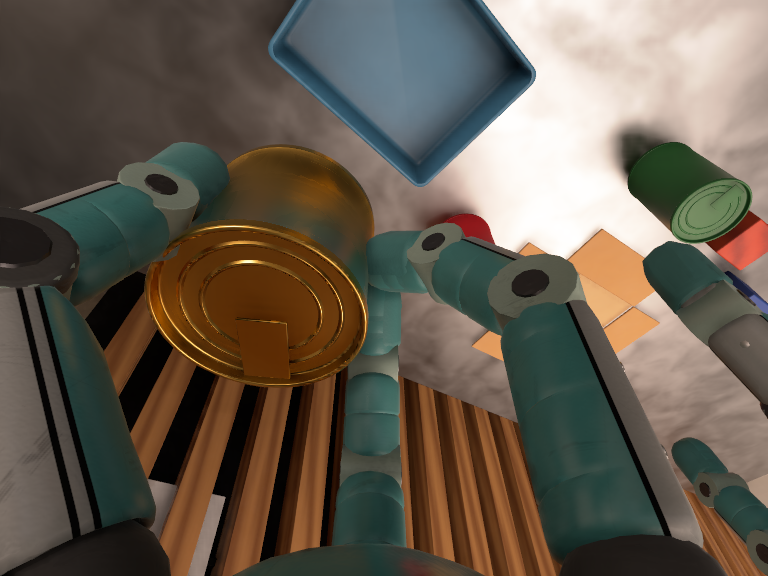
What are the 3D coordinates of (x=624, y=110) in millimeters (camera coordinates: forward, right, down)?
(411, 238, -176)

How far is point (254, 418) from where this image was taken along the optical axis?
1.15 m

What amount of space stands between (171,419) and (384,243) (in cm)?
102.8

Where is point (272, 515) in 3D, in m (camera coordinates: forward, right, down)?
(1.098, -0.295, 0.602)

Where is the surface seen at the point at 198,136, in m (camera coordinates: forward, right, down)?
(0.422, -0.188, -0.154)

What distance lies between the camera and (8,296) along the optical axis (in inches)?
2.23

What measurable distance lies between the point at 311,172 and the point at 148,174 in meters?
0.04

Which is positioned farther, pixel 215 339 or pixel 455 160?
pixel 455 160

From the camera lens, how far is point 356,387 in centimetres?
13.0

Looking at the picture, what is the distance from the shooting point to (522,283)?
82mm

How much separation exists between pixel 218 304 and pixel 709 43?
1.590 feet

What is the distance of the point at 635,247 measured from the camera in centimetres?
51.6

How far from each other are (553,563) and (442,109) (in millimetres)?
1535

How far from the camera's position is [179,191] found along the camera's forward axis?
9.3 centimetres

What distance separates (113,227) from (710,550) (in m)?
2.66

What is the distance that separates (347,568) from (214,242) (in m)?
0.09

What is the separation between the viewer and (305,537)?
951 mm

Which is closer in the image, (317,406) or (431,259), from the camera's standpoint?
(431,259)

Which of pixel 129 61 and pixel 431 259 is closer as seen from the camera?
pixel 431 259

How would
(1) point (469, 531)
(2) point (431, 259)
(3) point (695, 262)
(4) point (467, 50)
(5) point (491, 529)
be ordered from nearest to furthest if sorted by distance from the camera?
1. (2) point (431, 259)
2. (3) point (695, 262)
3. (4) point (467, 50)
4. (1) point (469, 531)
5. (5) point (491, 529)

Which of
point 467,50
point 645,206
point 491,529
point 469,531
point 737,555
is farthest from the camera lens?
point 737,555

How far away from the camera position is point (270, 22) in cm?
36.0

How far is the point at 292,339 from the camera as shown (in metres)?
0.12
